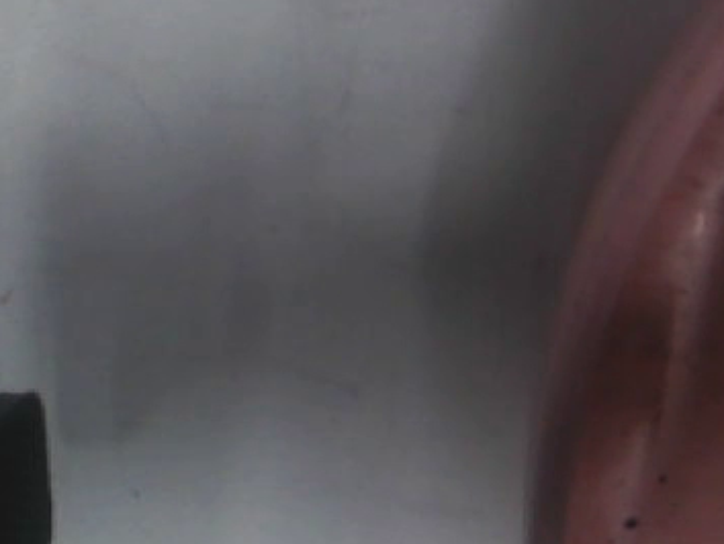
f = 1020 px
Could you work out the distance between the surface at (168, 264) and the surface at (166, 13)? [meters]
0.032m

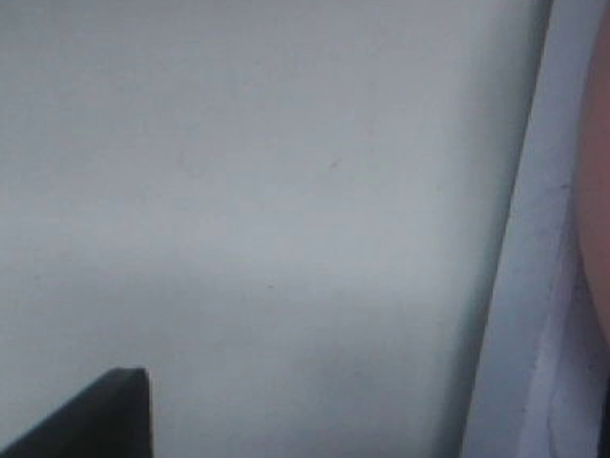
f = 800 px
Could you work out the distance between the surface at (540, 256) and the surface at (230, 94)? [meters]
0.101m

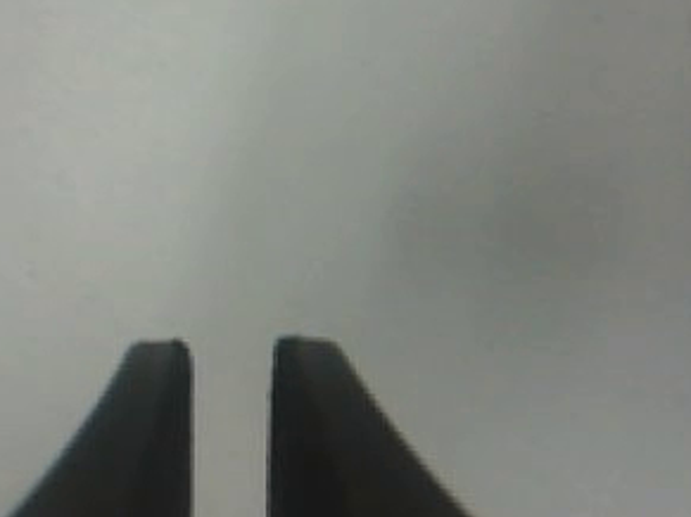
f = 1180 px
Could you work out the distance between the surface at (471, 209) and the surface at (492, 231)? [meters]
0.005m

